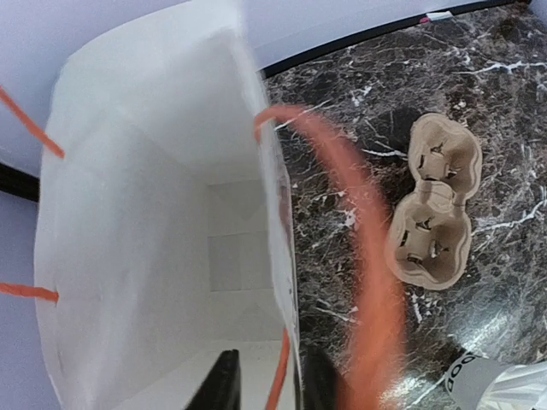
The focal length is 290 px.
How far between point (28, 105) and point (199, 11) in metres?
0.30

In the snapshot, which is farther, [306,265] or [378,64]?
[378,64]

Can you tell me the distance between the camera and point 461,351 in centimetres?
29.6

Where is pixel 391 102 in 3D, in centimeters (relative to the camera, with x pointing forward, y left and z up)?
(38.3, -18.2, 15.1)

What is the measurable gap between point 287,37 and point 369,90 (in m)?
0.15

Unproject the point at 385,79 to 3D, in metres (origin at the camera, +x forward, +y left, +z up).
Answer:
(0.392, -0.180, 0.191)

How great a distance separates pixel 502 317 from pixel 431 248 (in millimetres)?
161

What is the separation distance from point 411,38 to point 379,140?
22.3cm

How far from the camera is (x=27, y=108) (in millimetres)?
279

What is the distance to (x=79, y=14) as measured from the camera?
21.9cm

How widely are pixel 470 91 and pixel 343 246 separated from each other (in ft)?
1.09

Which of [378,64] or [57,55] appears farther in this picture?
[378,64]

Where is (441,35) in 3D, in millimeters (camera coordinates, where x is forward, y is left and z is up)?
(398, -314, 306)

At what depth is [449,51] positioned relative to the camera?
1.276 feet

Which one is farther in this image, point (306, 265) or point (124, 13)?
point (306, 265)

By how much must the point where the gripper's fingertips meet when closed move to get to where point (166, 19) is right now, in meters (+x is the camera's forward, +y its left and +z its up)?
(0.048, 0.061, 0.163)

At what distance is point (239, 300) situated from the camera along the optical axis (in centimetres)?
34.6

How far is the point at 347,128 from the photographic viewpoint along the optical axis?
0.38m

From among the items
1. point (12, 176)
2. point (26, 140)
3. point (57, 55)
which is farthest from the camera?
point (12, 176)

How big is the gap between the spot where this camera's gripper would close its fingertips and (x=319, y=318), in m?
0.27

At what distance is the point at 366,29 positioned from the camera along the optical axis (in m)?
0.43

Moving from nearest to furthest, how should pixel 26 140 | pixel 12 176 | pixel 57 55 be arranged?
pixel 57 55 < pixel 26 140 < pixel 12 176

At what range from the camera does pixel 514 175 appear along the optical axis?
0.33m

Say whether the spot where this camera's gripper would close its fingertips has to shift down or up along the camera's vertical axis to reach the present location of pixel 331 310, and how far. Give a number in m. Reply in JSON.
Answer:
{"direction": "down", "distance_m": 0.073}

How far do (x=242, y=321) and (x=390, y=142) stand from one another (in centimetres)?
30.4

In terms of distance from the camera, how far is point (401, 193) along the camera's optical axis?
1.160 feet

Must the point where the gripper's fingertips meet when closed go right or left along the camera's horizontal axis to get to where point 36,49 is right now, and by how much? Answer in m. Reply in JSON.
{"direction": "left", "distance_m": 0.257}
